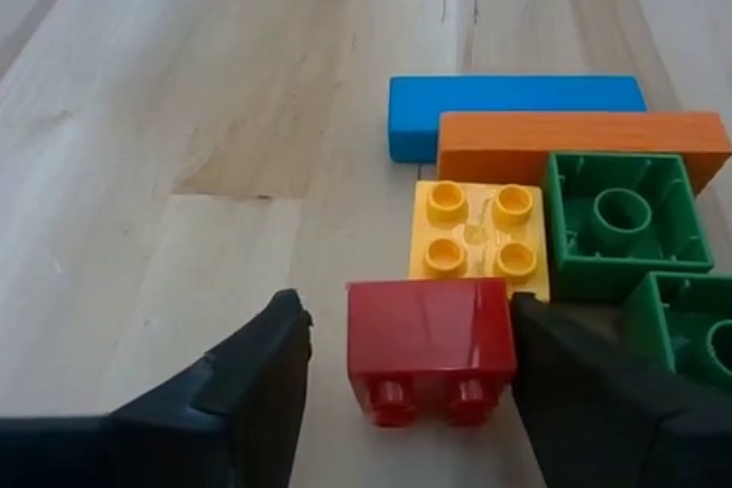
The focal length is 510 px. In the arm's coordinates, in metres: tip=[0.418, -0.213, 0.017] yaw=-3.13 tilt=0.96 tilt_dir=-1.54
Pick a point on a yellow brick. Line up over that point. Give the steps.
Yellow brick: pixel (480, 234)
Going straight down, the gripper lands at: (409, 314)
Gap right in the picture: about 0.018 m
Gap up in the picture: about 0.020 m
Picture right, in the arm's axes = (cos(yaw), sin(yaw)) = (cos(-3.13), sin(-3.13)) = (-1.000, -0.012)
Picture up, in the arm's axes = (-sin(yaw), cos(yaw)) = (0.012, -1.000)
Move = gap right * picture right + gap up * picture up = 0.018 * (-1.000, -0.012) + 0.020 * (0.012, -1.000) = (-0.018, -0.020) m
New position = tip + move = (0.418, -0.213) + (-0.018, -0.020) = (0.400, -0.233) m
Distance to move = sqrt((-0.018)^2 + (-0.020)^2) = 0.027 m
Lined up before the move (within 0.02 m)? 0.027 >= 0.02, so no
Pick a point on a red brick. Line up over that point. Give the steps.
Red brick: pixel (429, 348)
Going straight down, the gripper lands at: (409, 314)
Gap right in the picture: about 0.003 m
Gap up in the picture: about -0.013 m
Picture right, in the arm's axes = (cos(yaw), sin(yaw)) = (cos(-3.13), sin(-3.13)) = (-1.000, -0.012)
Picture up, in the arm's axes = (-sin(yaw), cos(yaw)) = (0.012, -1.000)
Move = gap right * picture right + gap up * picture up = 0.003 * (-1.000, -0.012) + (-0.013) * (0.012, -1.000) = (-0.003, 0.013) m
New position = tip + move = (0.418, -0.213) + (-0.003, 0.013) = (0.415, -0.200) m
Distance to move = sqrt((-0.003)^2 + 0.013^2) = 0.013 m
Lined up before the move (within 0.02 m)? 0.013 < 0.02, so yes
